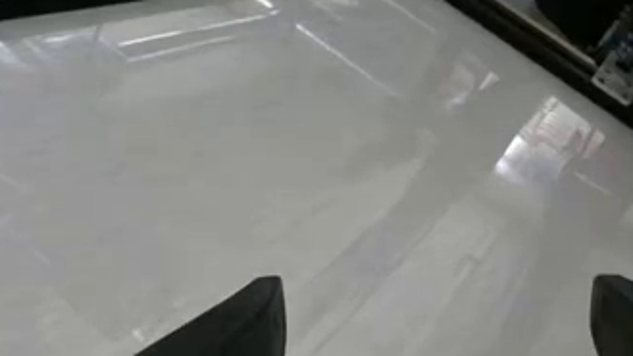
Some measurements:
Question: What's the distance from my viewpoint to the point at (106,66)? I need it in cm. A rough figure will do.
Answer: 41 cm from the camera.

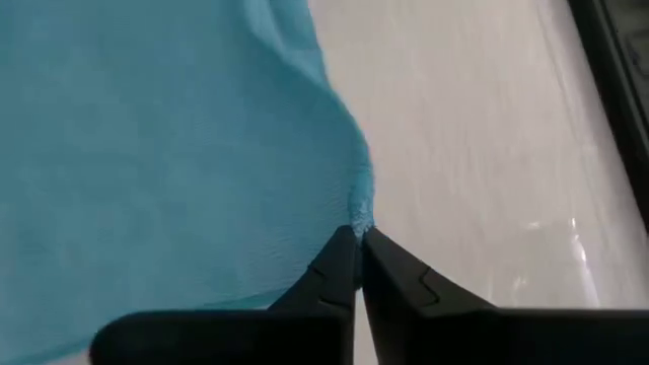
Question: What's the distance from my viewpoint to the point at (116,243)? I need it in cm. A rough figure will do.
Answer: 17 cm from the camera.

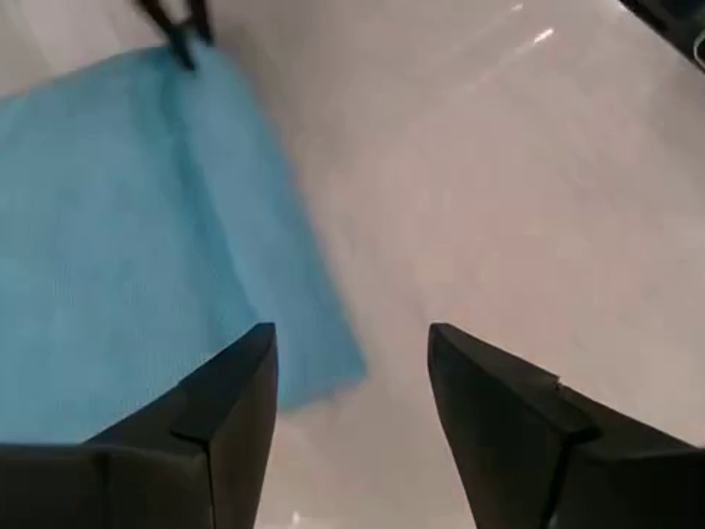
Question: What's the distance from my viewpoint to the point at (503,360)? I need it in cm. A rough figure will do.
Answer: 9 cm from the camera.

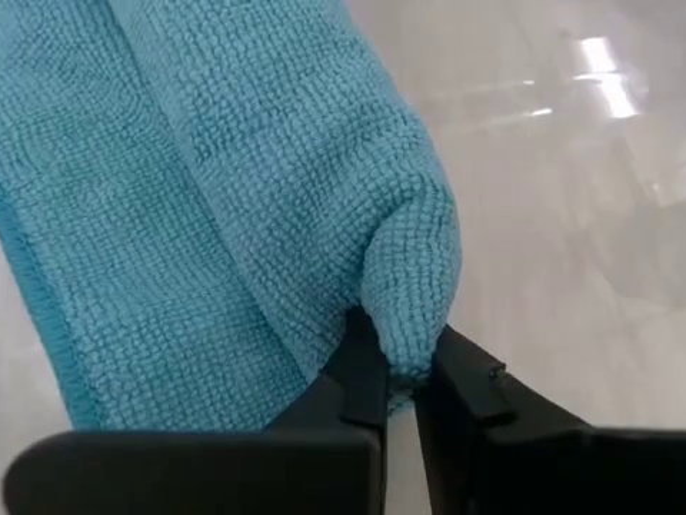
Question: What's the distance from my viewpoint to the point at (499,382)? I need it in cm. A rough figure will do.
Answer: 7 cm from the camera.

